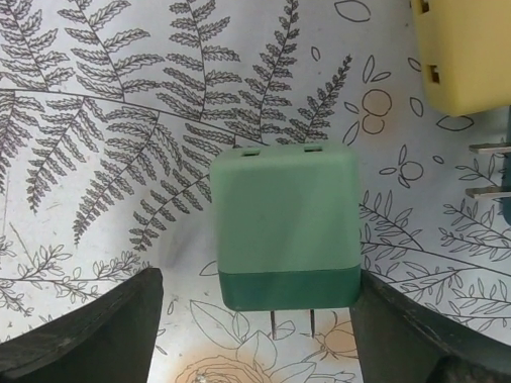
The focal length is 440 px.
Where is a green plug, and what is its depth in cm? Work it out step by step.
Pixel: (283, 186)
Opposite edges: (216, 238), (359, 227)
Apparent size = √((359 - 216)² + (238 - 227)²) = 143 px
Real size ≈ 4.0 cm
Distance = focal length × real size / apparent size = 440 × 4.0 / 143 = 12.3 cm
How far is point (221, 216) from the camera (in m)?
0.121
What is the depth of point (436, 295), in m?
0.152
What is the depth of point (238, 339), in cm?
16.4
